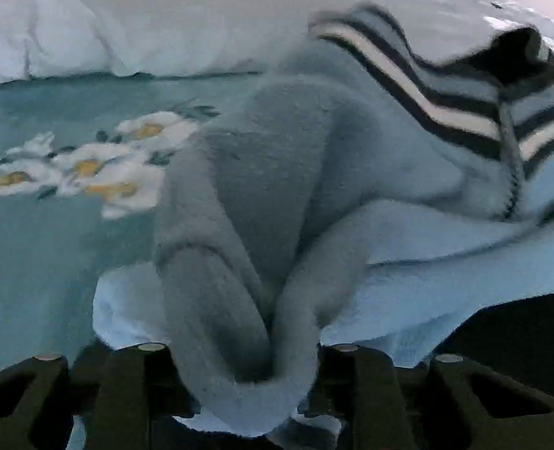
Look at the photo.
How far is point (158, 46) beyond point (93, 443) as seen from the camera? [centimetres] Number only.
=> 41.7
How far is it from point (477, 34) over to point (93, 443)? [centimetres] Number only.
=> 83.4
Which object has the greater depth, point (399, 399) or point (202, 38)?
=> point (202, 38)
